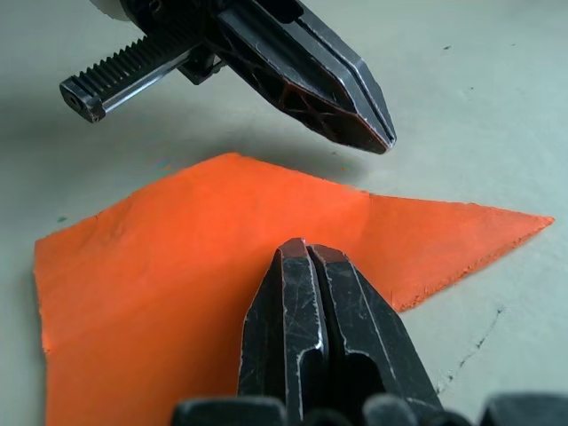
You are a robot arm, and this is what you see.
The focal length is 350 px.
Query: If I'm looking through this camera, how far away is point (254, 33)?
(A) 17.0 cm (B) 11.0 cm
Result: B
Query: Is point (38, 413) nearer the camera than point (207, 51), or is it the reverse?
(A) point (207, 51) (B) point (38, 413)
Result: B
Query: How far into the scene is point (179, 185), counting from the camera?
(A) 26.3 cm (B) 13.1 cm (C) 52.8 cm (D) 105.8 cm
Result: B
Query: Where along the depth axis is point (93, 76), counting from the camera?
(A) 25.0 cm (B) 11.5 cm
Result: B
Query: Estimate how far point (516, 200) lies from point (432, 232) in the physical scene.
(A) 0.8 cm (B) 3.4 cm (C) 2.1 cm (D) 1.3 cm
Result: B
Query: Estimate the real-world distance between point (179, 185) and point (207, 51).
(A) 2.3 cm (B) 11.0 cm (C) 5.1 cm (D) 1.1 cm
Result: C
